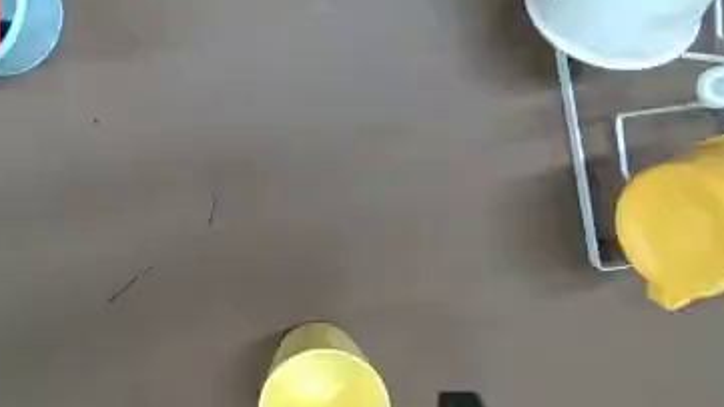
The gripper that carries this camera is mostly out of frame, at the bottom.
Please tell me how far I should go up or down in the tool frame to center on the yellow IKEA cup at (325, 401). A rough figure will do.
It's 16 centimeters down.
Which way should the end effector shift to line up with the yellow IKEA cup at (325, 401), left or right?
Right, I think.
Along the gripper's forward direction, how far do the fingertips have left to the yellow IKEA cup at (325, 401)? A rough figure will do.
Around 32 centimeters to go.
